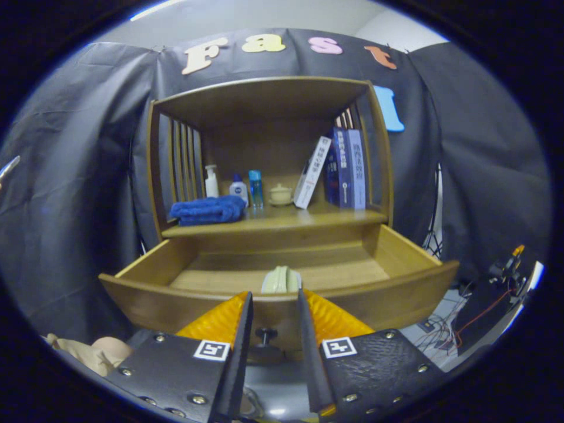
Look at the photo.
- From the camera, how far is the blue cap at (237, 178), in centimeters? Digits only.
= 66.5
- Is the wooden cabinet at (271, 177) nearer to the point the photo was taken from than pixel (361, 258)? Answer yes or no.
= No
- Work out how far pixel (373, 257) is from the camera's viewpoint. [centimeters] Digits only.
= 44.0
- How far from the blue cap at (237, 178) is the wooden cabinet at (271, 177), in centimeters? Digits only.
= 13.7
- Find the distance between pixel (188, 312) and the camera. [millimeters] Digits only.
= 178
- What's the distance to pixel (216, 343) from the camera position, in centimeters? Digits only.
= 6.1
